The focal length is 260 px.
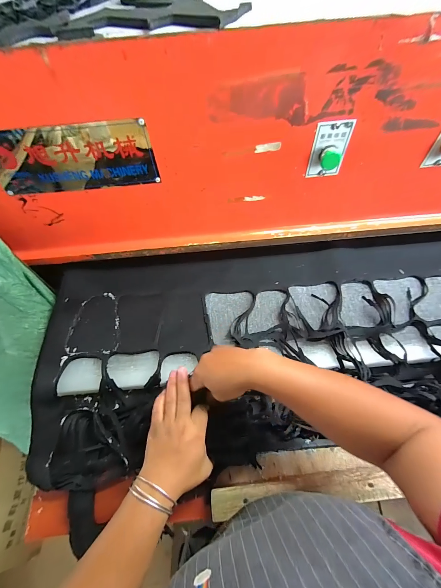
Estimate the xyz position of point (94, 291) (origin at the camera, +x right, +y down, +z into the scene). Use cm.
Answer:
(-28.9, -0.1, 60.4)

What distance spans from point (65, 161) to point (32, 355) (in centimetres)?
41.6

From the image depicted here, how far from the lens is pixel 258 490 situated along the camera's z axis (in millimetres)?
378

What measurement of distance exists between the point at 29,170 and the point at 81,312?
0.277 metres

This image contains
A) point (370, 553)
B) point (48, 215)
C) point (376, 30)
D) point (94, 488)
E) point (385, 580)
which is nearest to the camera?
point (385, 580)

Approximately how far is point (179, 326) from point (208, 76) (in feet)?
1.343

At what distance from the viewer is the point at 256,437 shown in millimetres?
438

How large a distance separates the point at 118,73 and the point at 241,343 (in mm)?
453

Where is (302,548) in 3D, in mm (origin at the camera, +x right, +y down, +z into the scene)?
(69, 216, 199)

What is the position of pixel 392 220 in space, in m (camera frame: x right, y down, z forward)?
(0.407, -0.167, 0.625)

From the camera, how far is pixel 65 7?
0.414 meters

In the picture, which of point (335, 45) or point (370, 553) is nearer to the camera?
point (370, 553)

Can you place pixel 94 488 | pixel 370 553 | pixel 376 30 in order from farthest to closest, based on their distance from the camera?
1. pixel 94 488
2. pixel 376 30
3. pixel 370 553

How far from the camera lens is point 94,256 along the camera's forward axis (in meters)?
0.621

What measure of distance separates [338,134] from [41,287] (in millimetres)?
669

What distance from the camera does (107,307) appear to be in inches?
23.11

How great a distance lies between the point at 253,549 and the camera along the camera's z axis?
21.2 centimetres

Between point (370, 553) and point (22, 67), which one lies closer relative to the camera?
point (370, 553)

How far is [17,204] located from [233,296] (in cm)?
45.6

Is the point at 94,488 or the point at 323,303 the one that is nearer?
the point at 94,488

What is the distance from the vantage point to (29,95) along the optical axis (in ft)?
1.251

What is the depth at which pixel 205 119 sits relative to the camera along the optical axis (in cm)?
41.8

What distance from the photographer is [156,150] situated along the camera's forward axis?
447 millimetres
